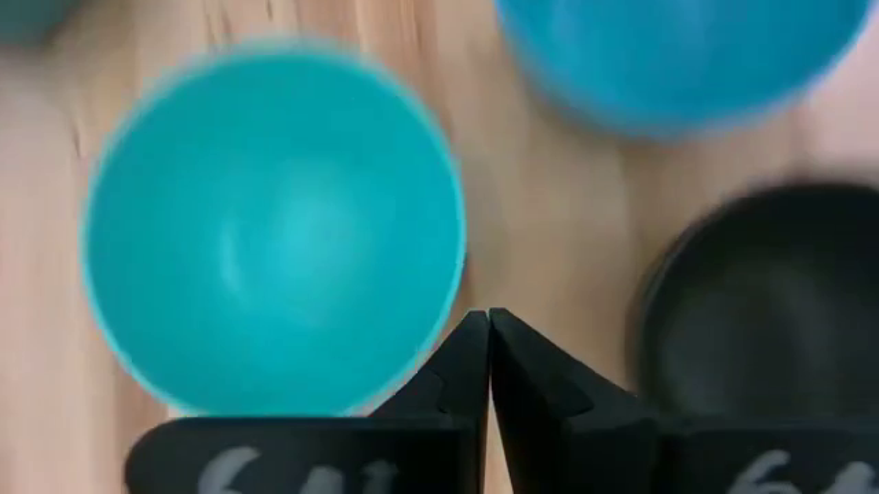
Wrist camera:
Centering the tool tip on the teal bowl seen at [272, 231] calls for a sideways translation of 10 cm left.
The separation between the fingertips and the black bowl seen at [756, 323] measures 16 cm.
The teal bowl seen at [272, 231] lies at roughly 23 cm from the camera.
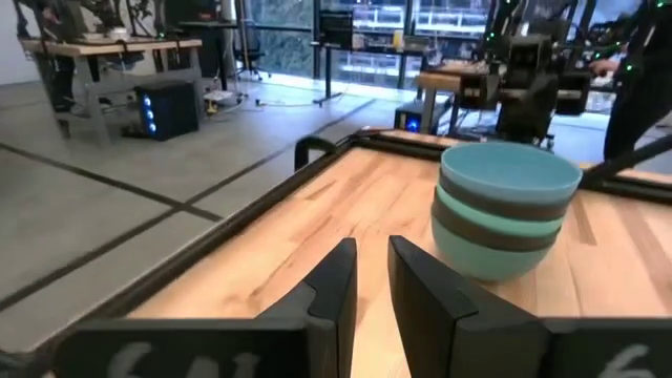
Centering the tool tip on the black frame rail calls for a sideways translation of 28 cm left.
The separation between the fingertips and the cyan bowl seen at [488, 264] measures 32 cm.
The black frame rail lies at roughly 29 cm from the camera.
